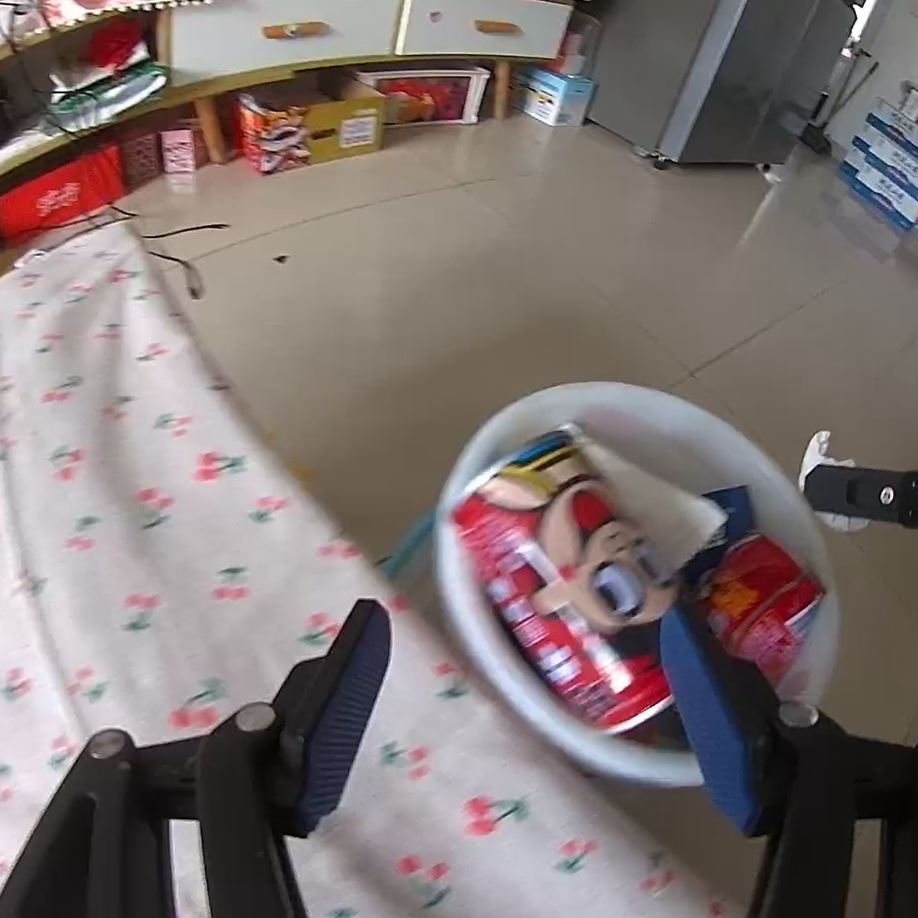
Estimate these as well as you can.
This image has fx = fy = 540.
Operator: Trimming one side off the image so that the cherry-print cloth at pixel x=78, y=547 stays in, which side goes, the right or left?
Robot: right
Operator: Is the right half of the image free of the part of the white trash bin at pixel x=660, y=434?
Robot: no
